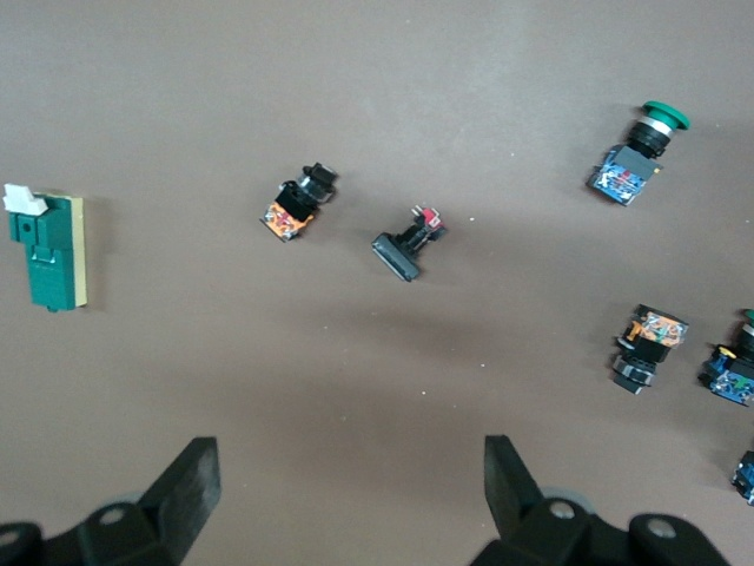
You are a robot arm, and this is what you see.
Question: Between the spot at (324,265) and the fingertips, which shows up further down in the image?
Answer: The fingertips.

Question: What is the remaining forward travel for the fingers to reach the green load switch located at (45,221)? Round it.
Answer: About 0.30 metres.

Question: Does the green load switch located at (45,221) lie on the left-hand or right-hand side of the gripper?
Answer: Left.

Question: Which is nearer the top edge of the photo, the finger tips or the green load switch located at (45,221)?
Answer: The green load switch located at (45,221).

